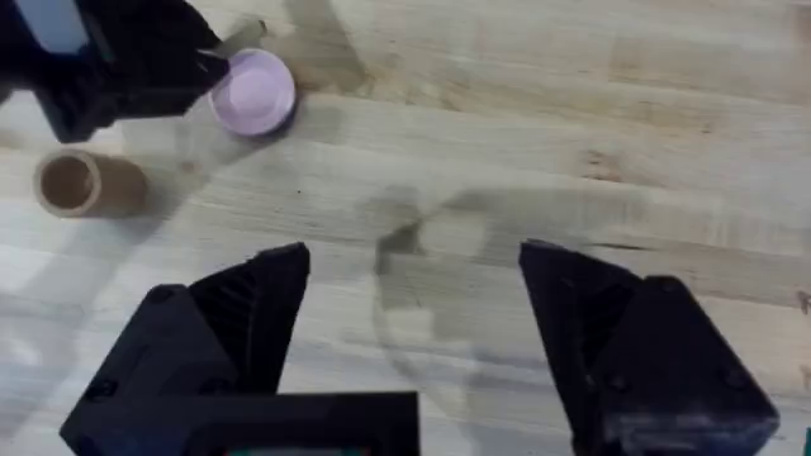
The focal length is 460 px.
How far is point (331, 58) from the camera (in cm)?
43.2
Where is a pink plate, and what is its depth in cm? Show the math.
Location: (251, 96)
Edge pixels: (233, 132), (276, 57)
Apparent size = sqrt((276 - 233)^2 + (132 - 57)^2) = 86 px
Physical size ≈ 7.9 cm
Depth = focal length * physical size / apparent size = 460 * 7.9 / 86 = 42.3 cm
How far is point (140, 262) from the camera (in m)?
0.44
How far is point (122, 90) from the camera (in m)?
0.25
